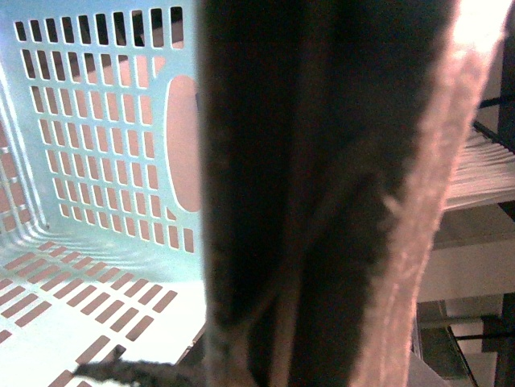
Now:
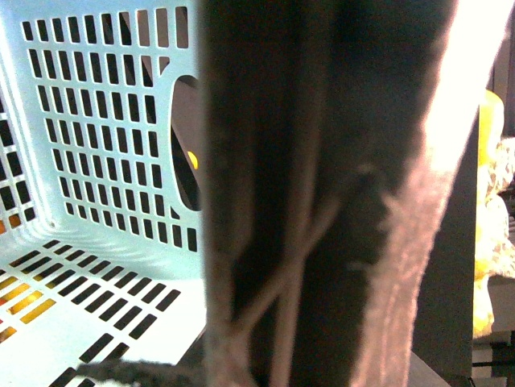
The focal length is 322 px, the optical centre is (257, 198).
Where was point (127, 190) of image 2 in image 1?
[123, 191]
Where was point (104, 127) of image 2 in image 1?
[99, 128]
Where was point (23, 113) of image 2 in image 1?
[17, 114]
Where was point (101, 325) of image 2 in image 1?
[98, 327]
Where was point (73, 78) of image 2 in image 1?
[67, 79]
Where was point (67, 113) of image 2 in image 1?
[62, 114]
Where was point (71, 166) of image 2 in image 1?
[65, 167]
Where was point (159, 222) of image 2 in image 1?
[155, 223]
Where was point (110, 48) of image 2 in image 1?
[105, 49]
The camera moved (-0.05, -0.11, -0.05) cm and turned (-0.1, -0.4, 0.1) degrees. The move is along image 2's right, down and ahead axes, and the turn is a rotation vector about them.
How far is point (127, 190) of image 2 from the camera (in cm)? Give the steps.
In image 1: (123, 191)
Lens distortion: small
Corrected for the turn = (123, 191) rotated by (0.1, 0.4, -0.1) degrees = (126, 191)
Disparity in x = 126 - 127 = -1 px, too small to triangulate
Depth ≈ 29.1 cm
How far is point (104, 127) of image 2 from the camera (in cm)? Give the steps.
In image 1: (99, 128)
Lens distortion: small
Corrected for the turn = (99, 128) rotated by (0.1, 0.4, -0.1) degrees = (102, 128)
Disparity in x = 102 - 104 = -2 px, too small to triangulate
Depth ≈ 27.3 cm
